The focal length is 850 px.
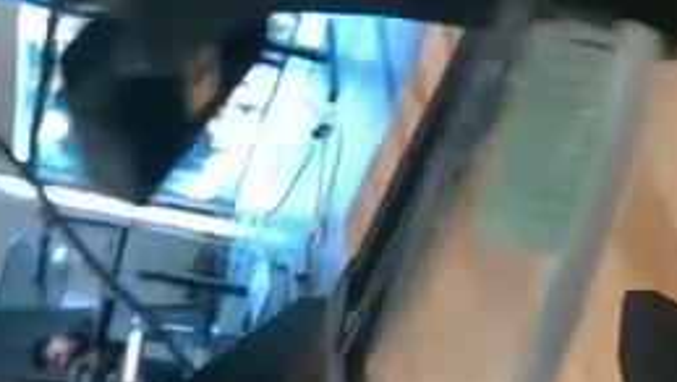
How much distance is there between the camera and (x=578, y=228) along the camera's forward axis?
3.99 inches

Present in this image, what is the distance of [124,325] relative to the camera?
4078 mm

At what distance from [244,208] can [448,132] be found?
4678 mm

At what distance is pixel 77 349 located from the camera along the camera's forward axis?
156.75 inches

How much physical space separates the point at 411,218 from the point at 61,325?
3.74 m

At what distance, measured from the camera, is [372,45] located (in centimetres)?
393.9

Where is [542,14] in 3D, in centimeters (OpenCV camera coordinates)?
(2.7, -2.3, 11.0)

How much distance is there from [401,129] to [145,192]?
0.57 meters

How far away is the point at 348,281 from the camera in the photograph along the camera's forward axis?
73.6cm

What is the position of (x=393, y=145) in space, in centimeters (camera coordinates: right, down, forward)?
(5.0, -4.1, 74.2)

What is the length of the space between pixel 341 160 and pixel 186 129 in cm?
381.6

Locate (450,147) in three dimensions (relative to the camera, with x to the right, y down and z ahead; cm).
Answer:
(7.9, -3.0, 58.6)

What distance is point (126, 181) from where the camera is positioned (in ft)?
0.56

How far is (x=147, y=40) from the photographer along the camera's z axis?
0.13 meters

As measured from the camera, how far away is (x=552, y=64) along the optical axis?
10.8 centimetres

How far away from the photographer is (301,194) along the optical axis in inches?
175.29
